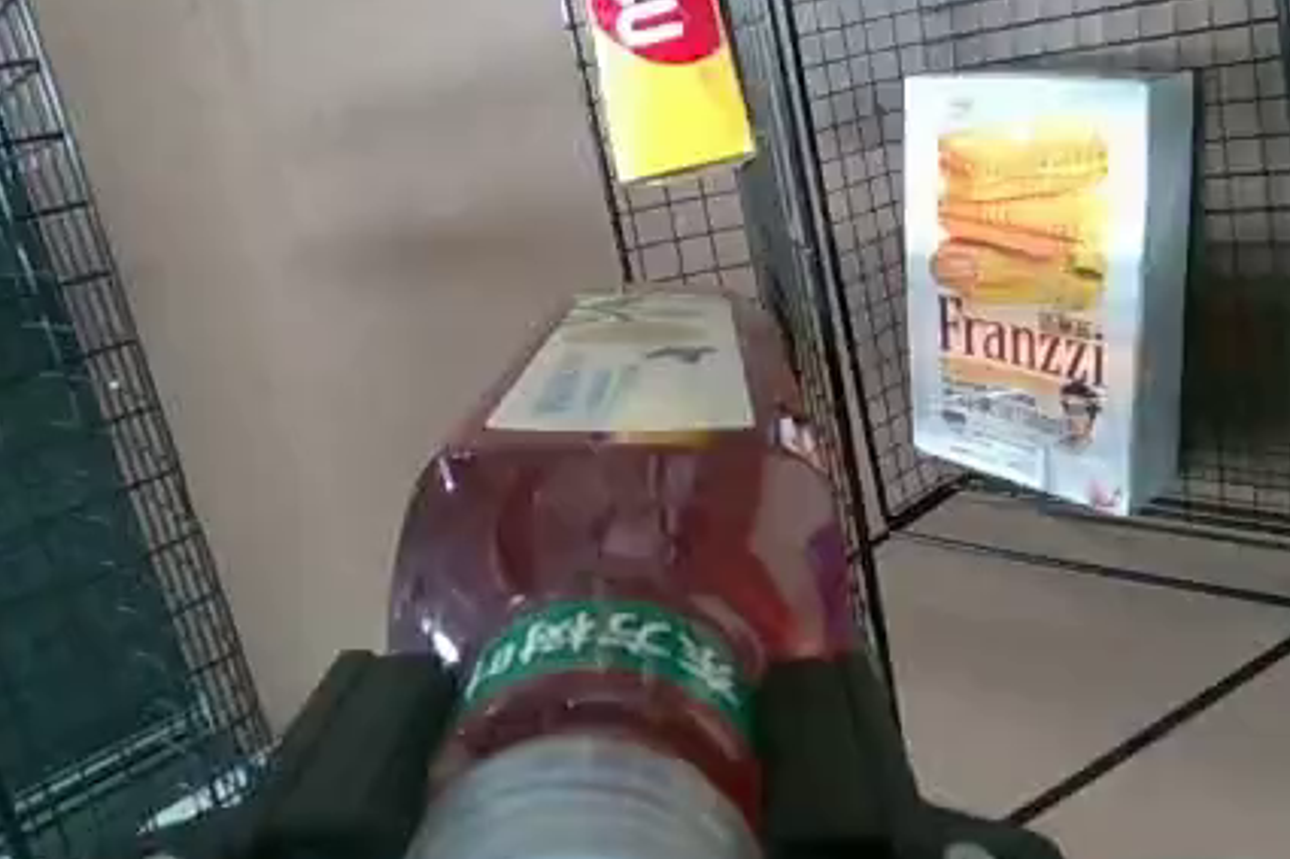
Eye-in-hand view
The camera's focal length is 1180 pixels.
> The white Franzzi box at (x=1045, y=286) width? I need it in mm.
102 mm
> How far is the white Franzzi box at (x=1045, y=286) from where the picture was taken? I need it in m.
Depth: 0.424 m.
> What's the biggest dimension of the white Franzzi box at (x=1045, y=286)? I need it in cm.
Somewhere around 15.7 cm.
